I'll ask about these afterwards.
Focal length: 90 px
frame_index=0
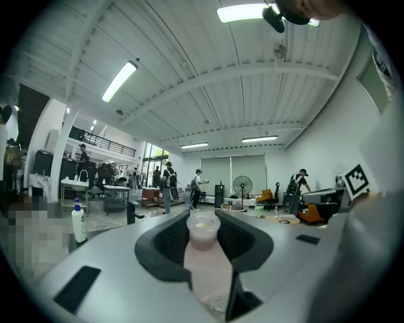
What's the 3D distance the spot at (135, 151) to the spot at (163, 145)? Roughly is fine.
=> The distance from the spot at (135, 151) to the spot at (163, 145) is 3.3 m.
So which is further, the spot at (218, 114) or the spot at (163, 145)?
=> Of the two, the spot at (218, 114) and the spot at (163, 145), the farther is the spot at (163, 145).
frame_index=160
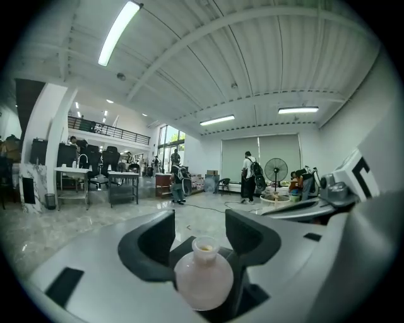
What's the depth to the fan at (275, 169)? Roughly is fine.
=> Measured from the camera, the fan at (275, 169) is 2.8 m away.
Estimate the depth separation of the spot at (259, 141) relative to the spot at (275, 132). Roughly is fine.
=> The spot at (259, 141) is more remote from the camera than the spot at (275, 132) by 0.5 m.
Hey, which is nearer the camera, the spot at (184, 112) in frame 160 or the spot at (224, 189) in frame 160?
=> In the depth comparison of the spot at (184, 112) in frame 160 and the spot at (224, 189) in frame 160, the closer one is the spot at (184, 112) in frame 160.
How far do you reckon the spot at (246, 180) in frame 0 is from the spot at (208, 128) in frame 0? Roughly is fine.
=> The actual distance between the spot at (246, 180) in frame 0 and the spot at (208, 128) in frame 0 is close to 2.7 m.
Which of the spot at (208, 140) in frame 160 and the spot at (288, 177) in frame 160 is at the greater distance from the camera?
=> Of the spot at (208, 140) in frame 160 and the spot at (288, 177) in frame 160, the one sitting further away is the spot at (208, 140) in frame 160.
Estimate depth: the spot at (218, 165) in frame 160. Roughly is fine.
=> The spot at (218, 165) in frame 160 lies at roughly 4.9 m from the camera.
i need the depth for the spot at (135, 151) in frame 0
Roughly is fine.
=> The spot at (135, 151) in frame 0 appears at a camera distance of 6.1 m.
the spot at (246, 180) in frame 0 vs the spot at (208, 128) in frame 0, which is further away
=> As for the spot at (246, 180) in frame 0 and the spot at (208, 128) in frame 0, the farther away is the spot at (246, 180) in frame 0.
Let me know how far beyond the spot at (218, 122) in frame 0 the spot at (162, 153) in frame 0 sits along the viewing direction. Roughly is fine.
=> The spot at (162, 153) in frame 0 is farther from the camera than the spot at (218, 122) in frame 0 by 3.1 m.
